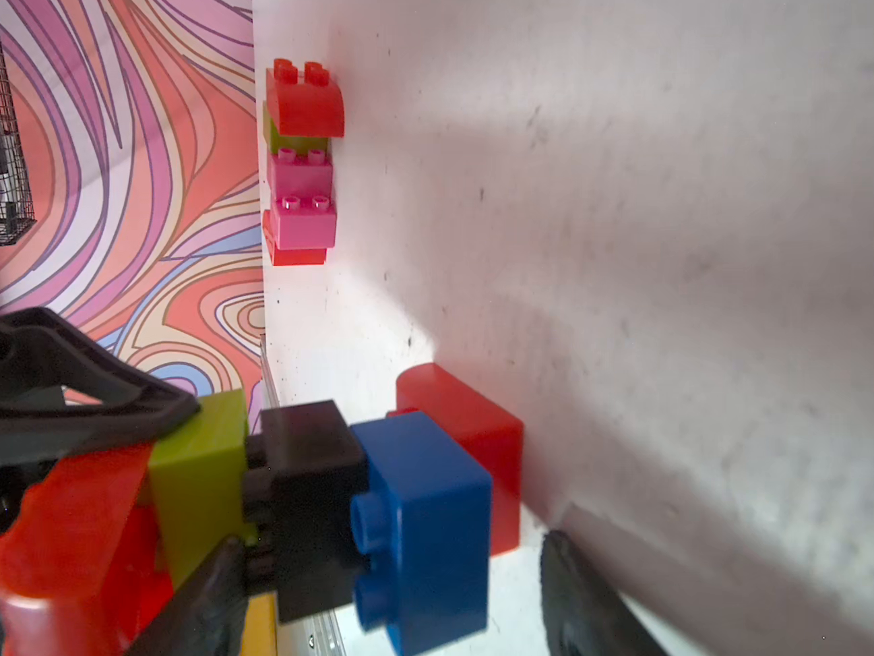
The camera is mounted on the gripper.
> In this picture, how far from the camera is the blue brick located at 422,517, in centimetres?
Approximately 7.9 centimetres.
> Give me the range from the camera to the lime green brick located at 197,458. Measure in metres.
Approximately 0.095 metres.
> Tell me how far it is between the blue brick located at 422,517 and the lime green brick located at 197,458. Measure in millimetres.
Approximately 49 millimetres.
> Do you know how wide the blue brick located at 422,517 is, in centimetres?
Approximately 2.6 centimetres.
